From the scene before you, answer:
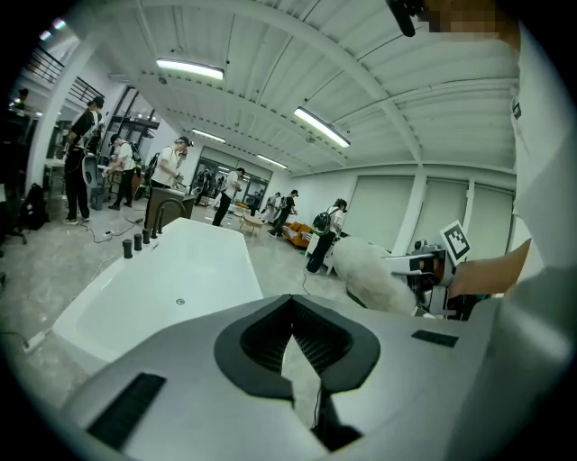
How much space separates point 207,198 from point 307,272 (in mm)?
4864

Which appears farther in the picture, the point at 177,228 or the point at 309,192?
the point at 309,192

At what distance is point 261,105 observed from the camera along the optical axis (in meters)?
2.169

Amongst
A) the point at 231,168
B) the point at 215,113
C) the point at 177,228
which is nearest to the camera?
the point at 177,228

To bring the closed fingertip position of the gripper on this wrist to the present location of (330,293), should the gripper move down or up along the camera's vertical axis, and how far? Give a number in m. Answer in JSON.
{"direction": "down", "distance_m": 0.996}

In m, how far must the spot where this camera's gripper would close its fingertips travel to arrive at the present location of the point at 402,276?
0.184

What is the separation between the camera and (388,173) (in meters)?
2.646

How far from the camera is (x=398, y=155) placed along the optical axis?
2228 millimetres

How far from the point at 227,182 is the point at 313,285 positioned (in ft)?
9.431

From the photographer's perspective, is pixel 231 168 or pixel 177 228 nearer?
pixel 177 228

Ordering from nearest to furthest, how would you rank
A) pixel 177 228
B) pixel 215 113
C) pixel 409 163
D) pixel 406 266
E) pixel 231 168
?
pixel 406 266 → pixel 177 228 → pixel 409 163 → pixel 215 113 → pixel 231 168

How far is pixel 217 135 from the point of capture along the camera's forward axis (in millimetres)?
3970

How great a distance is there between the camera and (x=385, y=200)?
2.697 meters

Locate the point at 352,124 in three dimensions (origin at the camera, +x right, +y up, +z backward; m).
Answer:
(1.138, 1.938, -2.013)

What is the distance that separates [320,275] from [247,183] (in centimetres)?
425.2

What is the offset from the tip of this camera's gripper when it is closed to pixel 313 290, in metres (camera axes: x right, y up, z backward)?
(0.352, -0.900, -1.896)

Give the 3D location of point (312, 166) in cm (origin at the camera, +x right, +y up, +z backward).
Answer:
(85.3, 245.2, -492.6)

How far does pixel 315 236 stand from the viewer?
11.139 ft

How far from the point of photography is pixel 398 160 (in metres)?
2.288

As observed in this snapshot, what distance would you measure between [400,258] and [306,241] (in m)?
3.702

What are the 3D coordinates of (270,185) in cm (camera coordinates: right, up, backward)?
(-74.0, 171.5, -504.7)

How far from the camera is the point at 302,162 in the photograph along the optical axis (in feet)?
15.967

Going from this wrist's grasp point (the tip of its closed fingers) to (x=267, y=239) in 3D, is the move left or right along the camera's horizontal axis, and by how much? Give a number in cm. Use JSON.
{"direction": "left", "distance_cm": 65.1}

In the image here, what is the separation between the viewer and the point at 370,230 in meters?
2.895

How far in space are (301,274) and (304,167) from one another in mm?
4072

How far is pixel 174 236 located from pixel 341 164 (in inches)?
152.58

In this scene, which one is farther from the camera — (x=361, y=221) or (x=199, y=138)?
(x=199, y=138)
